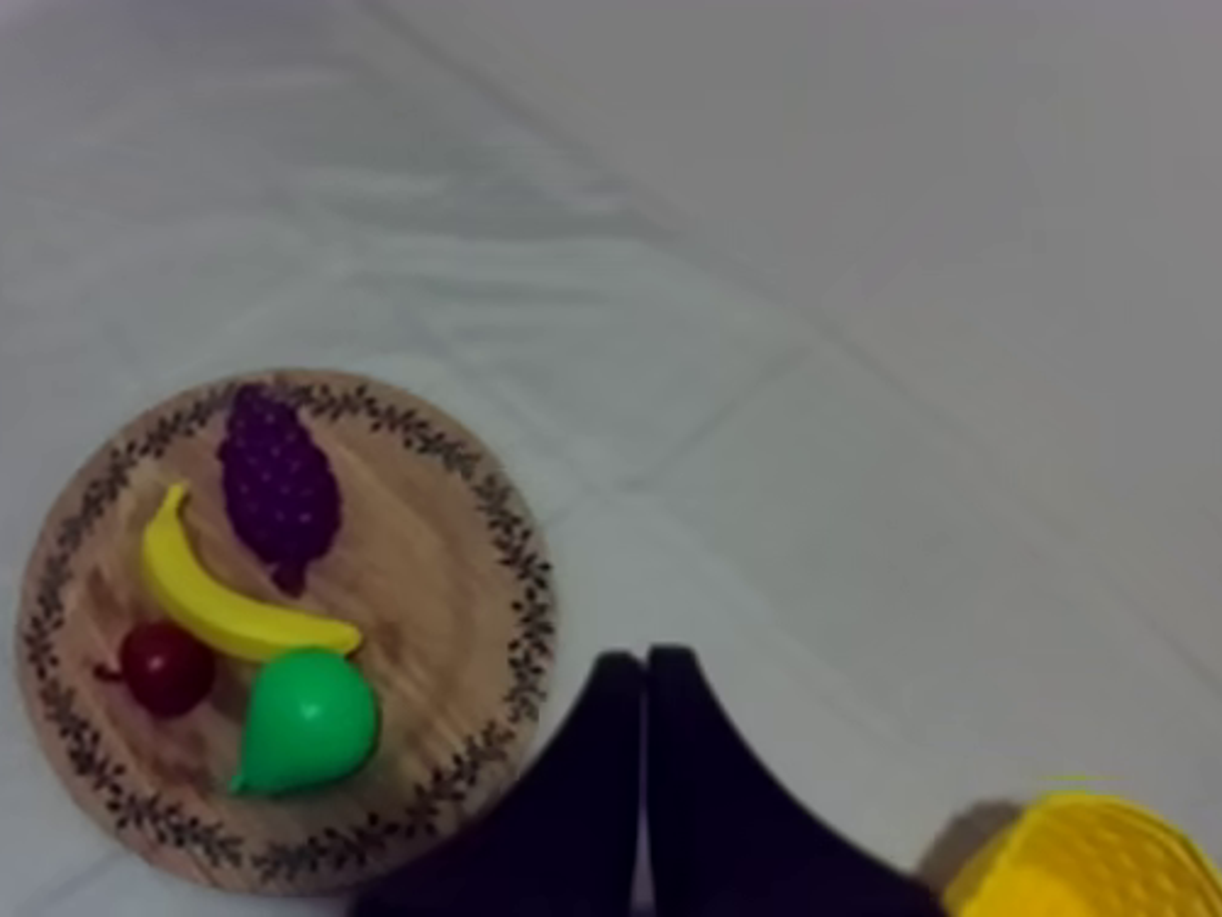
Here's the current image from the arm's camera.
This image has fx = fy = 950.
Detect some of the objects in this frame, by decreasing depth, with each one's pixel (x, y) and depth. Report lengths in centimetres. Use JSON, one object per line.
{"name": "round wooden plate", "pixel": [445, 571], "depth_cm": 50.7}
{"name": "purple toy grapes", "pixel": [281, 496], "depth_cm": 46.0}
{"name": "yellow toy banana", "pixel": [228, 620], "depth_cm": 43.3}
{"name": "red toy cherry", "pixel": [164, 669], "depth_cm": 41.3}
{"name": "green toy pear", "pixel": [310, 718], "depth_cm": 40.2}

